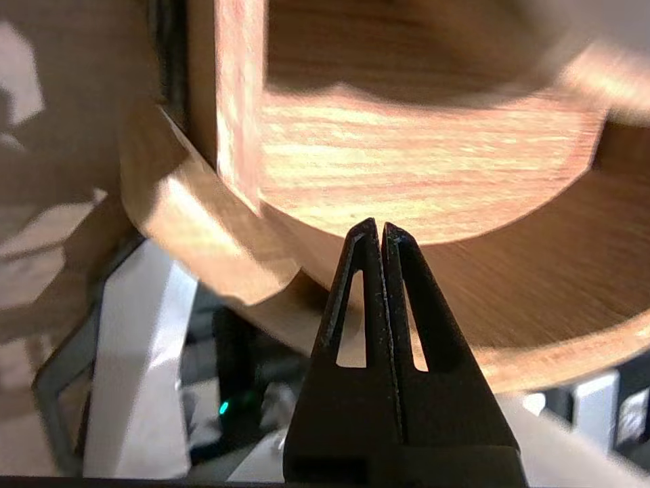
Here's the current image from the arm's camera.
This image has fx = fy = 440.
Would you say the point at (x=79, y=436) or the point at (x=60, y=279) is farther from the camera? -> point at (x=60, y=279)
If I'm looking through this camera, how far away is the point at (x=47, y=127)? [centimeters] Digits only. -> 63.3
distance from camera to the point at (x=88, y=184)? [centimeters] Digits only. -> 67.7
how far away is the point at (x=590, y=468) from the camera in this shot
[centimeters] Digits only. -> 27.5
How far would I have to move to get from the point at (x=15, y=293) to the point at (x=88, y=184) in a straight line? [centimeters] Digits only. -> 20.8
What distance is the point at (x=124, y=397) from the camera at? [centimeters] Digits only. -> 51.0
